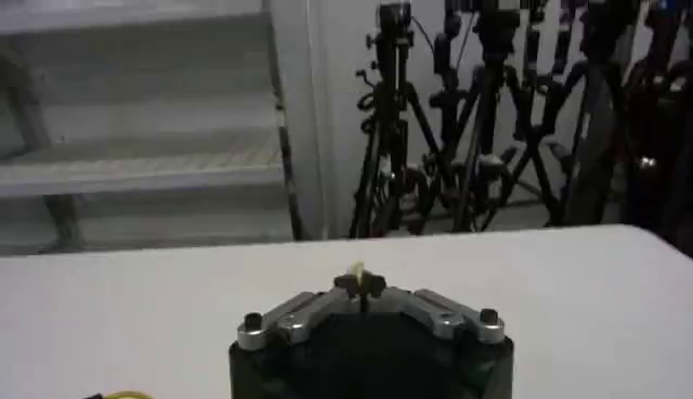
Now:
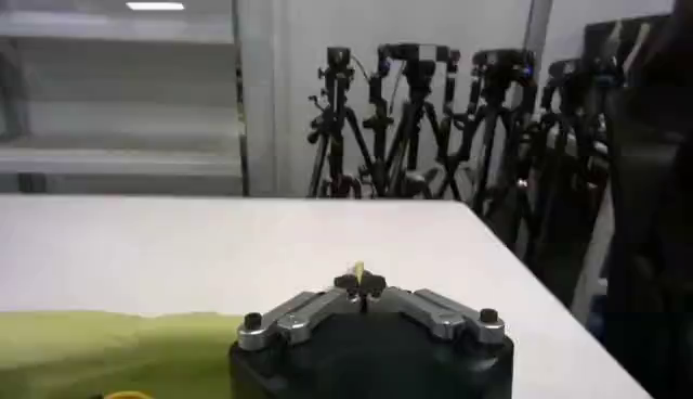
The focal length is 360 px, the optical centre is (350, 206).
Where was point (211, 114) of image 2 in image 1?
[242, 103]
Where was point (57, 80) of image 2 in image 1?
[72, 81]
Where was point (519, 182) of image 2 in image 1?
[642, 160]
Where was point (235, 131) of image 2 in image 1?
[273, 122]
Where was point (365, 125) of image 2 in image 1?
[432, 103]
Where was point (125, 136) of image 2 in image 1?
[150, 137]
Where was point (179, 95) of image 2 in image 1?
[204, 85]
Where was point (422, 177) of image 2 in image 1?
[500, 159]
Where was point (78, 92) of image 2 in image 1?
[95, 92]
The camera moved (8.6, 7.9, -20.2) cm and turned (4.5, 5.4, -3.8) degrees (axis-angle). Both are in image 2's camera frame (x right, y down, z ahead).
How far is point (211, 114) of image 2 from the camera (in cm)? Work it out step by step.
In image 1: (242, 103)
Lens distortion: small
Without the rotation = (242, 103) rotated by (-4.5, -5.4, 3.8) degrees = (213, 122)
Shift in y = 122 − 114 = 8 px, too small to triangulate
Depth by eye ≈ 135.7 cm
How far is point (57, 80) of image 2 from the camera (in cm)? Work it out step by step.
In image 1: (72, 81)
Lens distortion: small
Without the rotation = (72, 81) rotated by (-4.5, -5.4, 3.8) degrees = (31, 83)
Shift in x = 31 − 57 = -26 px
Pixels from centre = 31 − 350 = -319 px
Depth = (focal length × move right − pixels from centre × move ahead) ÷ shift = (360 × 8.6 − (-319) × (-20.2)) ÷ (-26) = (3096 − 6443.8) ÷ (-26) = -3347.8 ÷ (-26) = 128.8 cm
